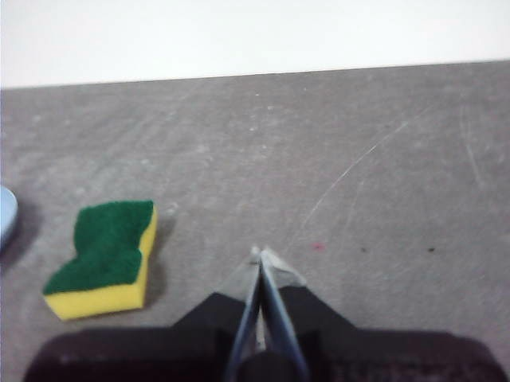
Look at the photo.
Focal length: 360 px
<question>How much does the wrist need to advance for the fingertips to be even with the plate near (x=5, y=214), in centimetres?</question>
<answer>Around 22.3 centimetres.</answer>
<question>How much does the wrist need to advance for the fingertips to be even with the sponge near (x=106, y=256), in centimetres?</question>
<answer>Around 12.3 centimetres.</answer>
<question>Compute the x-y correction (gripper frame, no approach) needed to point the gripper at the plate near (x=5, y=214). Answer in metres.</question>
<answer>Left by 0.263 metres; down by 0.086 metres.</answer>
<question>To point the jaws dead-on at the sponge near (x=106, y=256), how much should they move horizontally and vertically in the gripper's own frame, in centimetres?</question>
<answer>Left by 11.8 centimetres; down by 7.4 centimetres.</answer>
